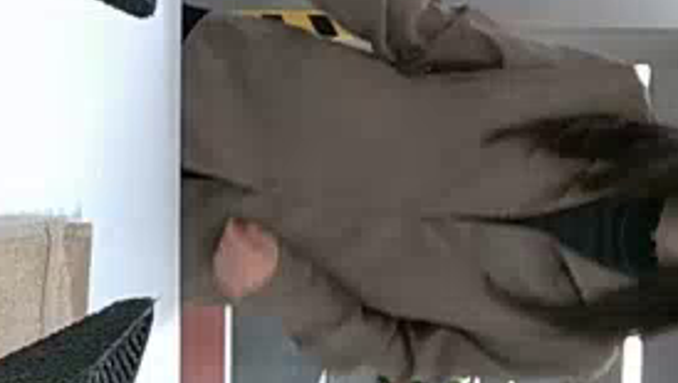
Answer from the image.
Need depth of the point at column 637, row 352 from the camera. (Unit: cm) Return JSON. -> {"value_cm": 379.6}
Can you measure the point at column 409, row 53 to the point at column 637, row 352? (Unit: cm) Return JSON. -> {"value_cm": 397.8}
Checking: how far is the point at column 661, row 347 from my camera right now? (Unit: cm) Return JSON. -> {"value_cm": 344.3}
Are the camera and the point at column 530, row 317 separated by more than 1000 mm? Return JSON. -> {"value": false}
